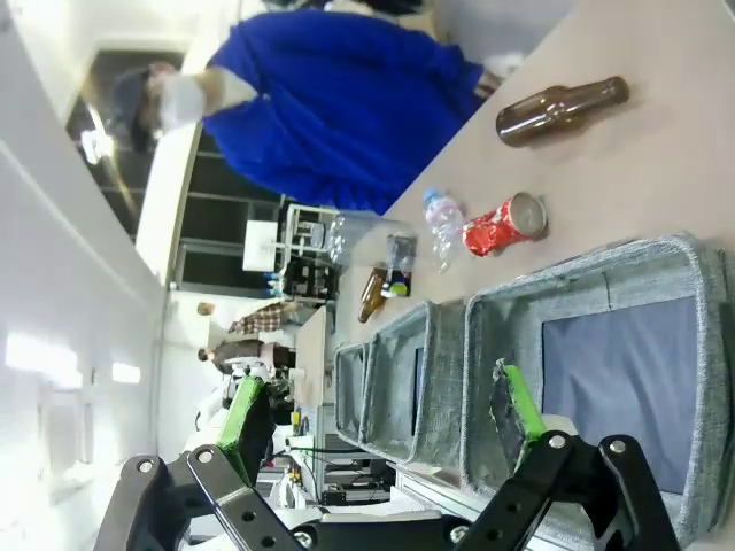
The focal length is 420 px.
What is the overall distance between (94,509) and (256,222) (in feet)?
12.537

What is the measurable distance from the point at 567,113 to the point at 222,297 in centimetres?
544.5

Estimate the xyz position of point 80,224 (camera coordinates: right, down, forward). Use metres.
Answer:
(-2.322, -0.475, 2.800)

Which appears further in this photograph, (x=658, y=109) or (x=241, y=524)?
(x=658, y=109)

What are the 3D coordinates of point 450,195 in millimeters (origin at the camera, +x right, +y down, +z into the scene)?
(143, -152, 708)

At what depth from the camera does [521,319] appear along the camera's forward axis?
462mm

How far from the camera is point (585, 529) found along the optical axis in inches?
10.30

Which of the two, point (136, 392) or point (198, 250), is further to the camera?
point (198, 250)

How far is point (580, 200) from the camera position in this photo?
1.318 feet

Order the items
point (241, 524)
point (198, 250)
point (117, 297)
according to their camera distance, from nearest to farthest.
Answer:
point (241, 524), point (117, 297), point (198, 250)

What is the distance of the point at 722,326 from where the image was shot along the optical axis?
20.2 cm

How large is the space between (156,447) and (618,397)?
5.200 m

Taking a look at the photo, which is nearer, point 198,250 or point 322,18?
point 322,18

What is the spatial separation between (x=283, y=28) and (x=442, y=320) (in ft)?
2.185

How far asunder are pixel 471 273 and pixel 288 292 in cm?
415.7

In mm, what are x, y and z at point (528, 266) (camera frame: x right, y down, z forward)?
(196, -20, 486)

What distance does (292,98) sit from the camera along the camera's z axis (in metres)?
0.797

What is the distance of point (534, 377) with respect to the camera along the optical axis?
17.31 inches

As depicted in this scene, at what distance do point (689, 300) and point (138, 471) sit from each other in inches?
14.07

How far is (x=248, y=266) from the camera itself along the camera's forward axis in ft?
16.855

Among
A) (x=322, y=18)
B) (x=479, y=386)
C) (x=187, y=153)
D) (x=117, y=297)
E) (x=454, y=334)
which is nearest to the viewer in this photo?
(x=479, y=386)

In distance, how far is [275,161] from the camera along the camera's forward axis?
908 millimetres

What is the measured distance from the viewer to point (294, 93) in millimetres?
800
